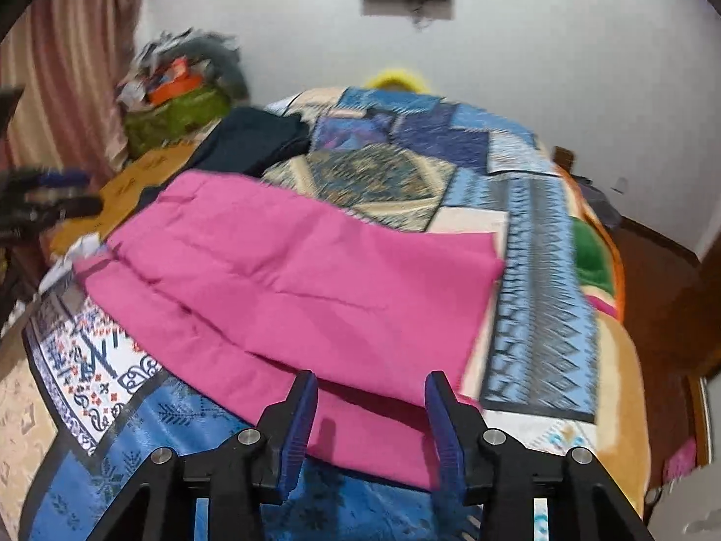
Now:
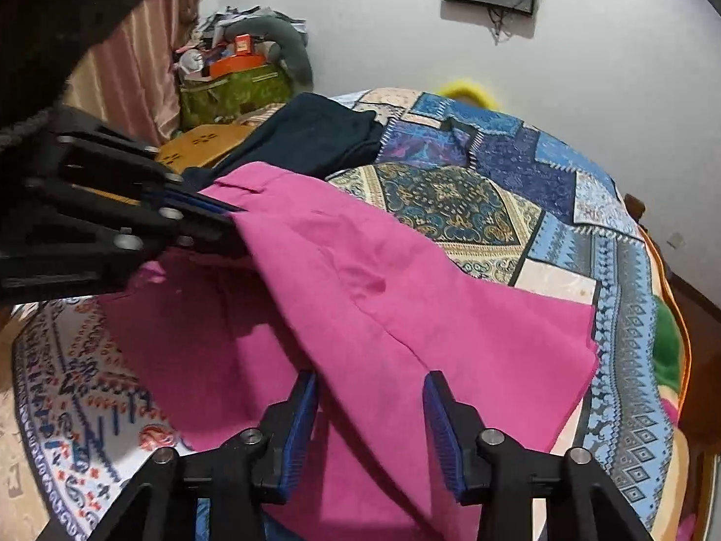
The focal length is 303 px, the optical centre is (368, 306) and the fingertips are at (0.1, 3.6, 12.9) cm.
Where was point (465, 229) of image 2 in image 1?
[381, 191]
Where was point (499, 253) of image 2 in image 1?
[414, 205]
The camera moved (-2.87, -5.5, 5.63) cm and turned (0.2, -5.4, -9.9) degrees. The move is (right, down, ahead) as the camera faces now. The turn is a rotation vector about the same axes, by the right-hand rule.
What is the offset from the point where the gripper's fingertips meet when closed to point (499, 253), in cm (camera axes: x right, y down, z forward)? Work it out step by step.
In image 1: (414, 205)
Lens distortion: too large to triangulate
Depth by eye ≈ 31.7 cm
Right of the camera ≈ 14.8 cm
Down from the camera ≈ -6.1 cm
From the fingertips = (right, down, depth) - fingertips = (14.8, -6.1, 31.7) - (0.1, 3.6, 12.9) = (14.7, -9.7, 18.8) cm
Would the fingertips close on that exact spot? no
